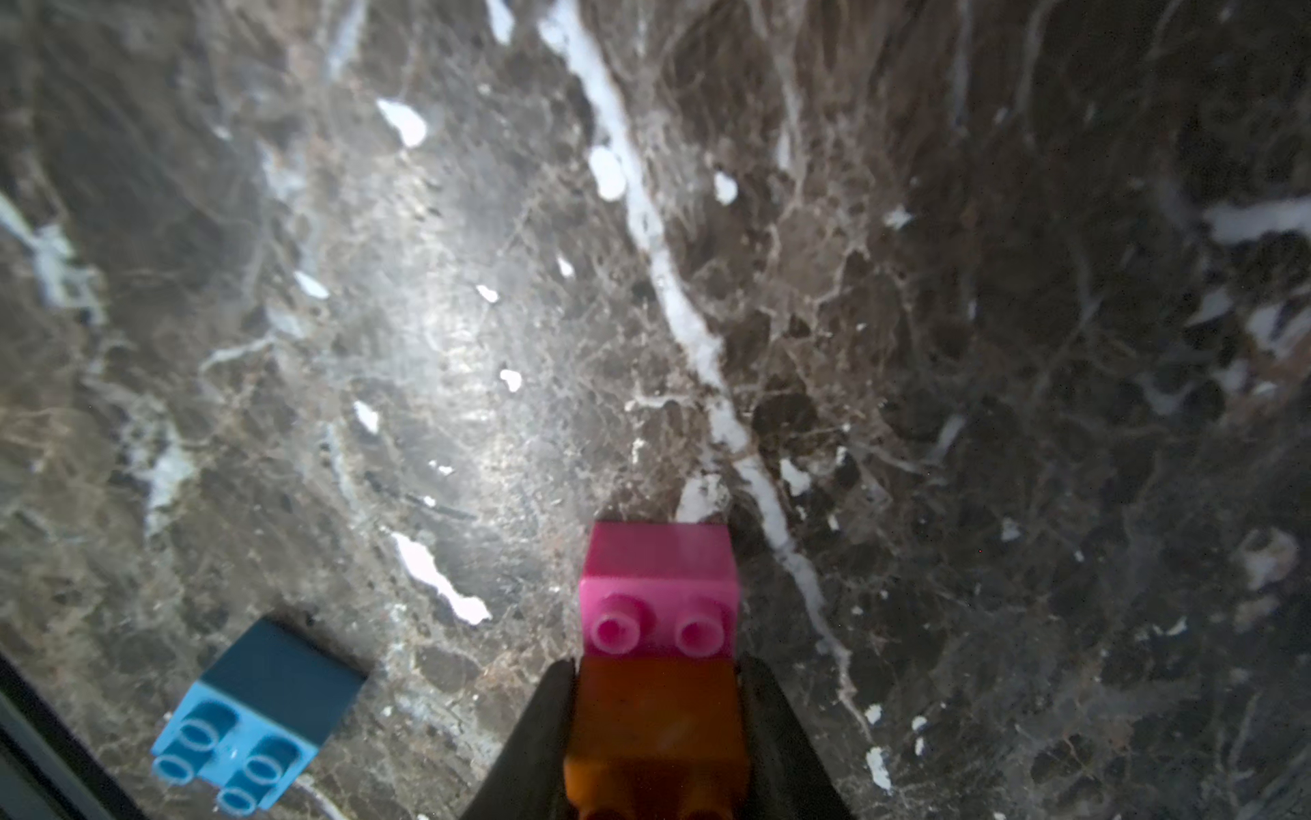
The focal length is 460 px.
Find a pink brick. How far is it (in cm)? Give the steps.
Location: (657, 585)
Edge pixels: (578, 588), (739, 590)
Apparent span = √((739 - 578)² + (590 - 588)²) = 161 px
Actual span ≈ 3.1 cm
Distance from the camera = focal length · actual span / apparent span = 460 · 3.1 / 161 = 8.9 cm
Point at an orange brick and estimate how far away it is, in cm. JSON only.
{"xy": [657, 761], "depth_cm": 7.6}
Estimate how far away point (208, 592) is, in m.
0.121
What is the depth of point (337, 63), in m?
0.077
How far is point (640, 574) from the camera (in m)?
0.089
